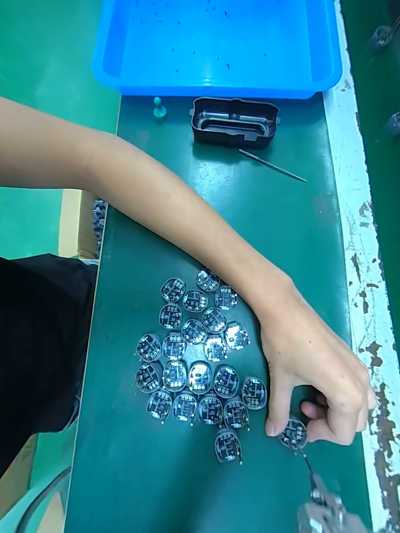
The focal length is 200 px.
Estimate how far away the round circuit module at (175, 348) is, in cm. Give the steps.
Edge pixels: (174, 332), (174, 360)
Real size ~ 3.0 cm
Size in the image = 360 - 332 = 28 px
Distance from the camera = focal length * real size / size in the image = 200 * 3.0 / 28 = 21.4 cm
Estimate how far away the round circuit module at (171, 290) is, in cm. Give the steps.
Edge pixels: (173, 277), (173, 303)
Real size ~ 2.9 cm
Size in the image = 303 - 277 = 26 px
Distance from the camera = focal length * real size / size in the image = 200 * 2.9 / 26 = 22.3 cm
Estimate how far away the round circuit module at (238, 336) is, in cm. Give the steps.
Edge pixels: (230, 323), (241, 349)
Real size ~ 3.0 cm
Size in the image = sqrt((241 - 230)**2 + (349 - 323)**2) = 28 px
Distance from the camera = focal length * real size / size in the image = 200 * 3.0 / 28 = 21.4 cm
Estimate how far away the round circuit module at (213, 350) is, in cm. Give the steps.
Edge pixels: (215, 335), (215, 362)
Real size ~ 2.9 cm
Size in the image = 362 - 335 = 27 px
Distance from the camera = focal length * real size / size in the image = 200 * 2.9 / 27 = 21.5 cm
